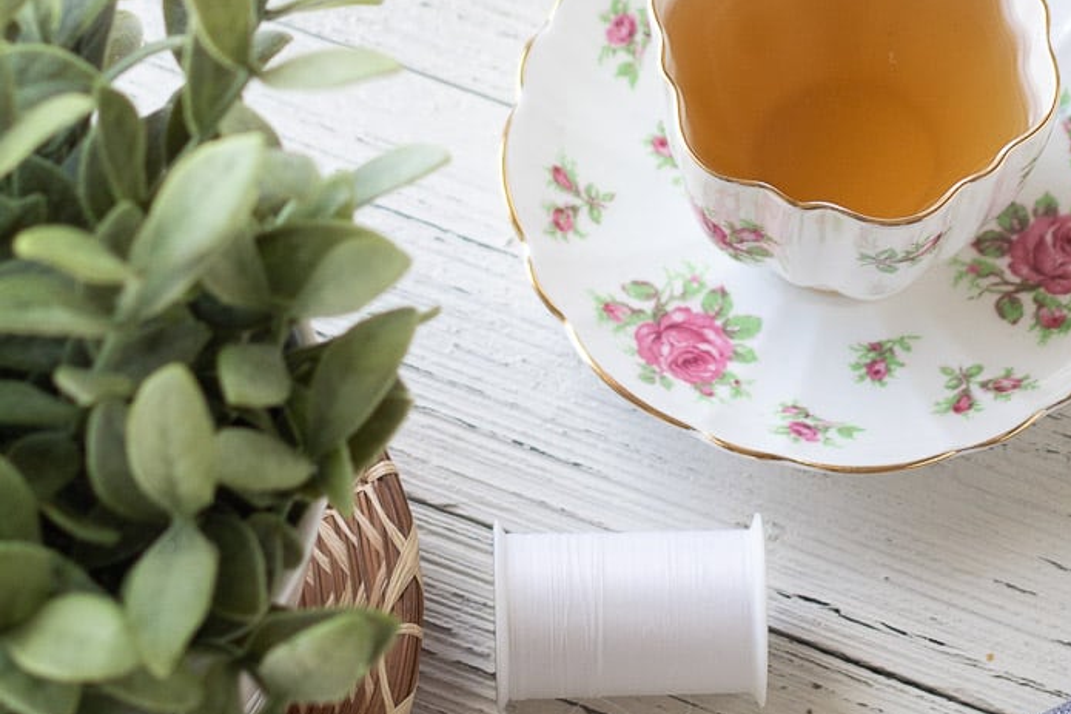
Ignore everything else; how wide is the spool of white thread at 632,614? A rough figure will do.

31 millimeters

Estimate the camera's range to the spool of white thread at 632,614. A rough figure will do.

700 millimeters

Length of the spool of white thread at 632,614 (longest side)? A rough figure will do.

53 millimeters

i need the depth for the floral teacup
A rough figure will do.

747 millimeters

